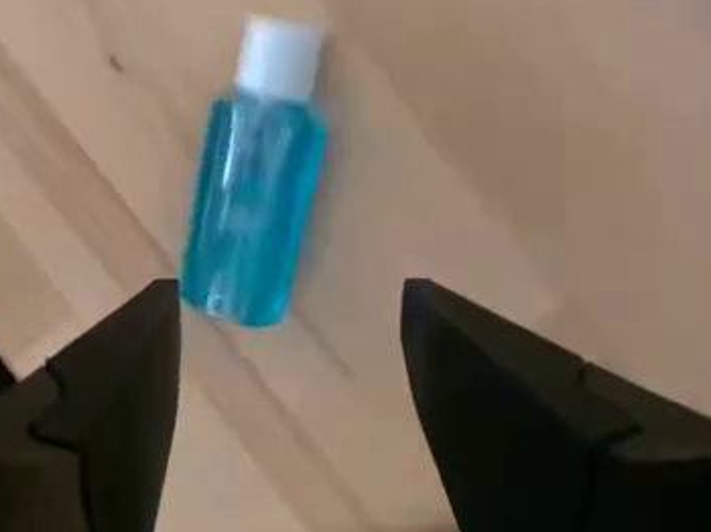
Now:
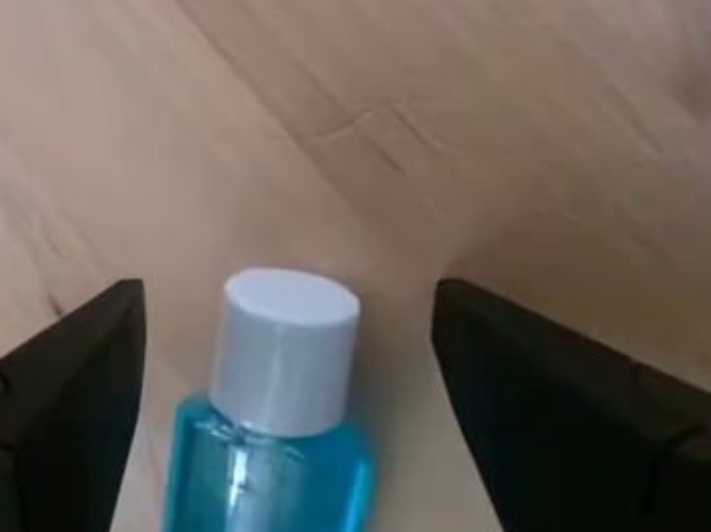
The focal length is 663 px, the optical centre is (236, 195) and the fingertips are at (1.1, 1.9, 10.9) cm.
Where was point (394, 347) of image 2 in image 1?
[342, 69]
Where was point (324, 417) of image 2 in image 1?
[299, 91]
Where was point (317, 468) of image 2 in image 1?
[295, 133]
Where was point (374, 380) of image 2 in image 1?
[332, 96]
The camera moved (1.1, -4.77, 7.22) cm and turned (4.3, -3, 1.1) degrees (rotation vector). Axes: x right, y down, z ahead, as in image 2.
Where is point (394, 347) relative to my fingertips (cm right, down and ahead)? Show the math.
Same point in image 1: (342, 69)
Lens distortion: small
Without the rotation = (342, 69) rotated by (-4.3, 3, -1.1) degrees = (375, 117)
Disparity in y = 117 - 347 = -230 px
Pixels from centre = 117 - 195 = -78 px
Depth = (focal length * move down - pixels from centre * move ahead) / disparity = (663 * (-4.77) - (-78) * 7.22) / (-230) = (-3162.51 - (-563.16)) / (-230) = -2599.35 / (-230) = 11.3 cm
Right of the camera = (x - centre x) * depth / focal length = (394 - 236) * 11.3 / 663 = 2.7 cm
Down from the camera = (y - centre y) * depth / focal length = (347 - 195) * 11.3 / 663 = 2.6 cm
From the fingertips = (right, down, depth) - fingertips = (2.7, 2.6, 11.3) - (1.1, 1.9, 10.9) = (1.6, 0.7, 0.4) cm
Between the fingers? yes
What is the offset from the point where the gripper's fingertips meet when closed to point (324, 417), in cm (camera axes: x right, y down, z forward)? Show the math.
Same point in image 1: (299, 91)
Lens distortion: small
Without the rotation = (299, 91) rotated by (-4.3, 3, -1.1) degrees = (332, 139)
Disparity in y = 139 - 417 = -278 px
Pixels from centre = 139 - 195 = -56 px
Depth = (focal length * move down - pixels from centre * move ahead) / disparity = (663 * (-4.77) - (-56) * 7.22) / (-278) = (-3162.51 - (-404.32)) / (-278) = -2758.19 / (-278) = 9.9 cm
Right of the camera = (x - centre x) * depth / focal length = (324 - 236) * 9.9 / 663 = 1.3 cm
Down from the camera = (y - centre y) * depth / focal length = (417 - 195) * 9.9 / 663 = 3.3 cm
From the fingertips = (right, down, depth) - fingertips = (1.3, 3.3, 9.9) - (1.1, 1.9, 10.9) = (0.2, 1.4, -1.0) cm
Between the fingers? maybe
